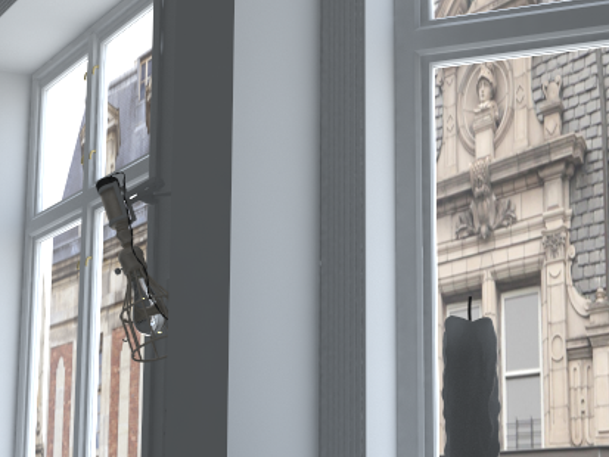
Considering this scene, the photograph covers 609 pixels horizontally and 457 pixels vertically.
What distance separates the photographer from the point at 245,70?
2494 mm

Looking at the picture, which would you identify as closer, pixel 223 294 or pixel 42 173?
pixel 223 294

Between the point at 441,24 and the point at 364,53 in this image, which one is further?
the point at 441,24

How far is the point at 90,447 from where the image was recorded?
419 cm

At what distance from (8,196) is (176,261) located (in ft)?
8.53

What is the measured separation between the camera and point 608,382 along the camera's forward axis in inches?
107

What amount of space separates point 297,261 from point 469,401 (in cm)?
195

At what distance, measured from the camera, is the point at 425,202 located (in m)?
2.93

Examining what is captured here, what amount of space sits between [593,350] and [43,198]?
2.66 meters

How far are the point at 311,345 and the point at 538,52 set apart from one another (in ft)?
2.78

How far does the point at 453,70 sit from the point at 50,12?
189cm

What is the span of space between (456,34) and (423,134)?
234 millimetres

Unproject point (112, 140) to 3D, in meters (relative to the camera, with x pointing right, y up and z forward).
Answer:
(-0.64, 0.29, 4.35)

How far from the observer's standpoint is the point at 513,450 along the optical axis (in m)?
2.76

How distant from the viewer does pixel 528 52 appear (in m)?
2.93

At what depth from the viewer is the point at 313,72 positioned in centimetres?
276

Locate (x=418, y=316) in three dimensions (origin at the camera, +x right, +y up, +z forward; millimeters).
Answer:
(246, -192, 2860)

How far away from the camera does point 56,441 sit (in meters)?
4.46

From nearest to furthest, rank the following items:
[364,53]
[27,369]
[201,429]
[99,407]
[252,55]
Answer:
[201,429] < [252,55] < [364,53] < [99,407] < [27,369]

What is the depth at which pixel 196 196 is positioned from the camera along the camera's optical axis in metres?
2.43

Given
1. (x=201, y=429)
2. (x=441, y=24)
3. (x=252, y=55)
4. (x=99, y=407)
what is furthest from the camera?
(x=99, y=407)

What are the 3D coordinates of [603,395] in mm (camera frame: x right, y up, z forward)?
(616, -346, 2722)
